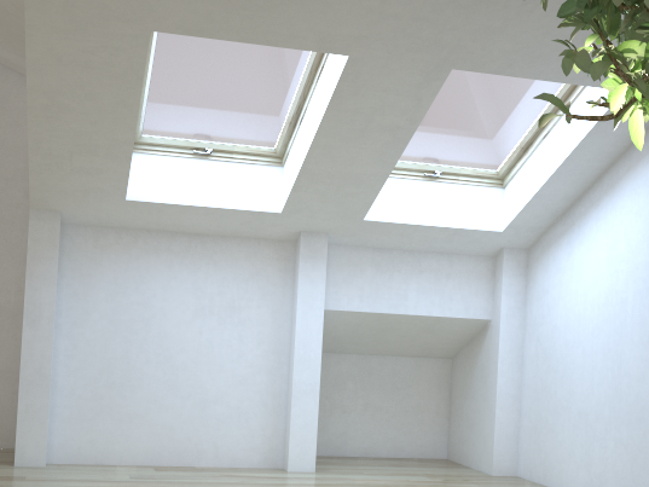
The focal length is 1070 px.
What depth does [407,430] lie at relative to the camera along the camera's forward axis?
882 centimetres

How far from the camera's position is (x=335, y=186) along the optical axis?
23.4ft

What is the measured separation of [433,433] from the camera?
8868mm

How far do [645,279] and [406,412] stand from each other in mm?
2965

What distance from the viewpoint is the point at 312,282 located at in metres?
7.69

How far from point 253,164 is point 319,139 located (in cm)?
96

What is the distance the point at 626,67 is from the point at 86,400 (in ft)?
20.1

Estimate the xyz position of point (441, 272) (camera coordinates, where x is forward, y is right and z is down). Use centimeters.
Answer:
(810, 89, 22)

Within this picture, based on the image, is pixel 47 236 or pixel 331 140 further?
pixel 47 236

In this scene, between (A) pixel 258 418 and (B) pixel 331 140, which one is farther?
(A) pixel 258 418

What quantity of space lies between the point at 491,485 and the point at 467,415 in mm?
1185

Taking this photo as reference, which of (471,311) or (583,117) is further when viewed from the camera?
(471,311)

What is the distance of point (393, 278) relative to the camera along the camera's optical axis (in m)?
8.00

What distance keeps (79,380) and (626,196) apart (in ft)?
12.7

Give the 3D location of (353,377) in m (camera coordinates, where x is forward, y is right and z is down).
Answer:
(8.75, 0.24, 1.10)

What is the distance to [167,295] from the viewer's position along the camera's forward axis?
7614 mm

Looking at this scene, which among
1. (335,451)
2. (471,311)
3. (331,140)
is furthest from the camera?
(335,451)

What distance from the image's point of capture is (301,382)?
7618 mm

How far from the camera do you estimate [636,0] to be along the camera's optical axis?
5.07 feet

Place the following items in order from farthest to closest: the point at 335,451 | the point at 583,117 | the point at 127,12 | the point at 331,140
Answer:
the point at 335,451 → the point at 331,140 → the point at 127,12 → the point at 583,117

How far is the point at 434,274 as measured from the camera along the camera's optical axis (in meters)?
8.08

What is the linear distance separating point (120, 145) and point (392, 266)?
237 centimetres

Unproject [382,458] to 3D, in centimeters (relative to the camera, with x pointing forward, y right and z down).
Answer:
(868, 47, 176)
